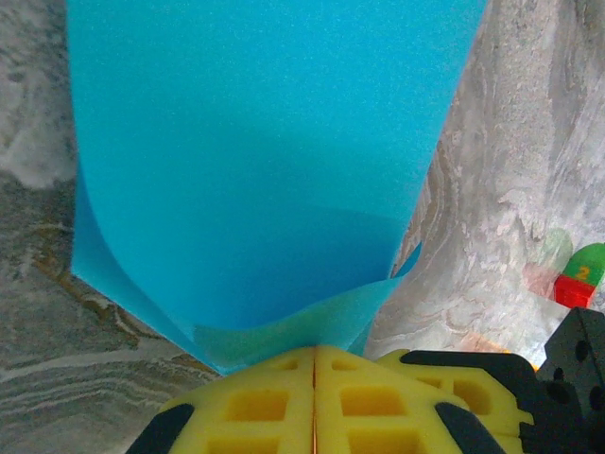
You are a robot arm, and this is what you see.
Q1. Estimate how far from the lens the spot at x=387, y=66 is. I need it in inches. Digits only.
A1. 3.5

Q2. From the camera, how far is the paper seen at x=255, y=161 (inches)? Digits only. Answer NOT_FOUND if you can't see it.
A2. 2.9

